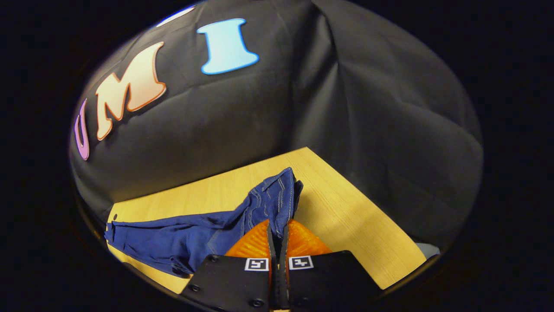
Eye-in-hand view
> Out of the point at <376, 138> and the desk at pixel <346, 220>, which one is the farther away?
The point at <376, 138>
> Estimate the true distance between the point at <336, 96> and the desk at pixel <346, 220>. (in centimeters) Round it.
51 cm
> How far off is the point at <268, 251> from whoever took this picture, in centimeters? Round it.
8 cm
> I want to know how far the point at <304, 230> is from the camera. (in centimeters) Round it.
11 cm
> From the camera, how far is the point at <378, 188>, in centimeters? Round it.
50 cm
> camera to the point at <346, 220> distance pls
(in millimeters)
223 mm
